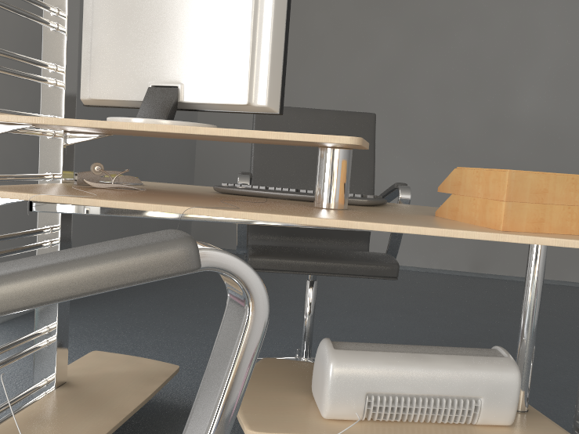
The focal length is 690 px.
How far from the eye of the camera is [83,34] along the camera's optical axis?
1647 mm

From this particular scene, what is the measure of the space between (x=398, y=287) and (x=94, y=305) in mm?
2231

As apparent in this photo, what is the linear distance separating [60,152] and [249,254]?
651mm

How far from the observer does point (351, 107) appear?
5.84m

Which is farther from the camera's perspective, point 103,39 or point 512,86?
point 512,86

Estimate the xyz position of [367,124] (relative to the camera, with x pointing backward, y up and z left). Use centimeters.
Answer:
(-276, 36, -30)

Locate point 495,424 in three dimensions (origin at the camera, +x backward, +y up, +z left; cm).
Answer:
(-154, -46, -46)

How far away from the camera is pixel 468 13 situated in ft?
18.5

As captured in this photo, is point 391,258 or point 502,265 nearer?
point 391,258

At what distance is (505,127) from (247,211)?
4706 mm

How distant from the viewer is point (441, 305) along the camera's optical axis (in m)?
4.41

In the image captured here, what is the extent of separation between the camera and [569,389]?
9.23 ft

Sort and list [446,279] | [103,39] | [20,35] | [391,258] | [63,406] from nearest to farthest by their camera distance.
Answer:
[103,39] < [63,406] < [391,258] < [20,35] < [446,279]

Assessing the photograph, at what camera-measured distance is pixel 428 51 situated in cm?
572

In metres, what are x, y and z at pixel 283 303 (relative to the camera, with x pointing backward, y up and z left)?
(-4.08, -0.51, 0.04)

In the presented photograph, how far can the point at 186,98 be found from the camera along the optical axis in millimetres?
1539

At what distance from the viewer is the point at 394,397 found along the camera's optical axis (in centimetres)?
151

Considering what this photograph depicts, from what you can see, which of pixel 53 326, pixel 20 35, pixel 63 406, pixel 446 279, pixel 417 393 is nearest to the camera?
pixel 417 393

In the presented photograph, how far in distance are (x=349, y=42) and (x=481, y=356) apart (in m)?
4.59

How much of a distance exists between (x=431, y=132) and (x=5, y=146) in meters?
3.60

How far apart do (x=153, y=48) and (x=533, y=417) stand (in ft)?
4.00

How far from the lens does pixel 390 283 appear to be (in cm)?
507

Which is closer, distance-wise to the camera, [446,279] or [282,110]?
[282,110]
